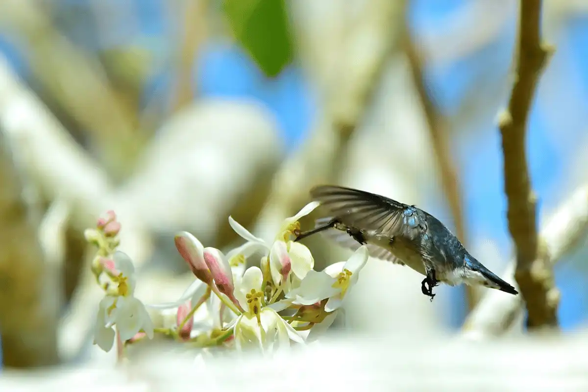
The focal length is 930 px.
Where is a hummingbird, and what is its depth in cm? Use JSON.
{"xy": [400, 238], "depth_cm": 23.5}
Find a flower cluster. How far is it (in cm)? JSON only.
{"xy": [229, 291], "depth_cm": 20.2}
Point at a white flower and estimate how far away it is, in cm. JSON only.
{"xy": [121, 306], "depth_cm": 20.6}
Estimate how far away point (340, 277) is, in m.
0.203
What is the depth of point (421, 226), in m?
0.239
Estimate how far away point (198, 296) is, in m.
0.220
